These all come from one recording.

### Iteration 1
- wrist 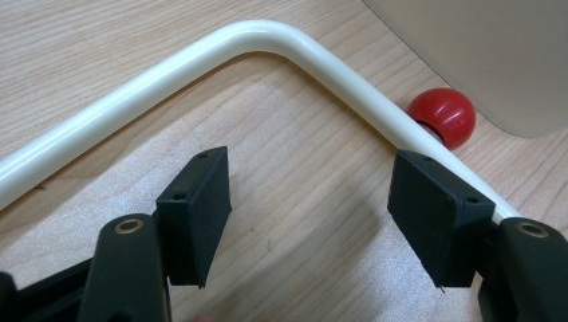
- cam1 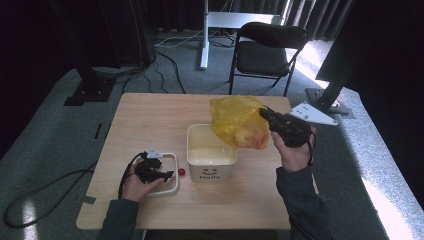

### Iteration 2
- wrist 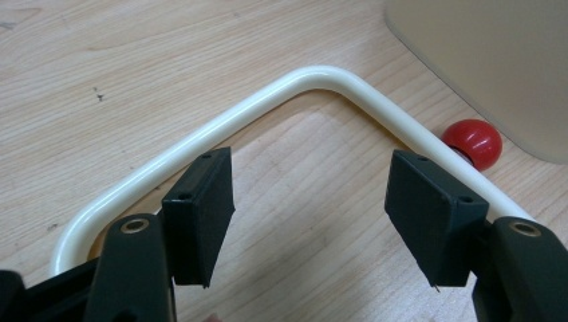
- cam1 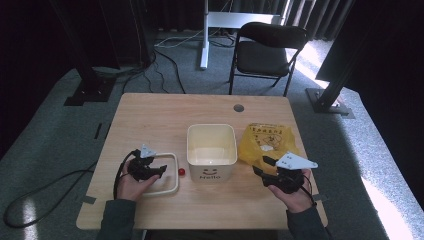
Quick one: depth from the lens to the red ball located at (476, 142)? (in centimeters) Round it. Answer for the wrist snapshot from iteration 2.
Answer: Depth: 13 centimeters.
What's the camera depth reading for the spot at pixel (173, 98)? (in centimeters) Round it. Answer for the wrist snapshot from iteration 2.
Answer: The spot at pixel (173, 98) sits about 16 centimeters away.
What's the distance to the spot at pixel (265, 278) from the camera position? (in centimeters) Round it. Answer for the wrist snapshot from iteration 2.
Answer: Depth: 12 centimeters.
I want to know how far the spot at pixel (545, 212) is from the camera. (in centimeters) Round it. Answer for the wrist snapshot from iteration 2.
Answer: It's 14 centimeters away.
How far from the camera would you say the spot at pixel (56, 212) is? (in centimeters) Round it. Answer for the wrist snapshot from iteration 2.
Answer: The depth is 13 centimeters.
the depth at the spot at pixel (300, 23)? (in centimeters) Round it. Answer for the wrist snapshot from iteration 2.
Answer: I'd estimate 18 centimeters.
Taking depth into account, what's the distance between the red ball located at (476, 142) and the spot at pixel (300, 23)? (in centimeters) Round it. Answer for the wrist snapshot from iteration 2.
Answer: They're about 12 centimeters apart.
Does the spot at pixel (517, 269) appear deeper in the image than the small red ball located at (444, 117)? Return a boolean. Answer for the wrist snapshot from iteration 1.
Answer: false
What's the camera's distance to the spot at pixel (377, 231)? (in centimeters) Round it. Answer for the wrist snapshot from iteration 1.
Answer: Close to 11 centimeters.
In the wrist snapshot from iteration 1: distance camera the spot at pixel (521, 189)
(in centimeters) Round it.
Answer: Its depth is about 12 centimeters.
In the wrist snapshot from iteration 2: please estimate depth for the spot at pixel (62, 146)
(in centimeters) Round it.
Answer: Depth: 15 centimeters.
